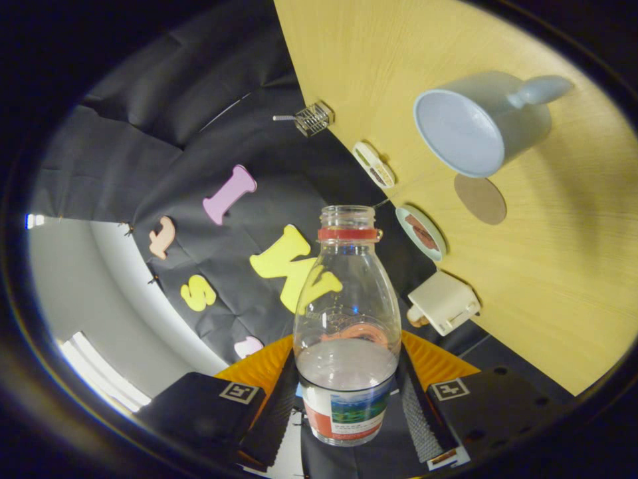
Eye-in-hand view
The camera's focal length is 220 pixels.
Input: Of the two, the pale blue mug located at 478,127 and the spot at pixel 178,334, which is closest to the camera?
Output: The pale blue mug located at 478,127 sits closer.
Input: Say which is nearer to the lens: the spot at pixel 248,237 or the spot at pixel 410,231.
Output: The spot at pixel 410,231 sits closer.
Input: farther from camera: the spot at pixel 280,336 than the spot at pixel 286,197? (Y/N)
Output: Y
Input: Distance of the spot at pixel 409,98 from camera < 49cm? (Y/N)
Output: Y
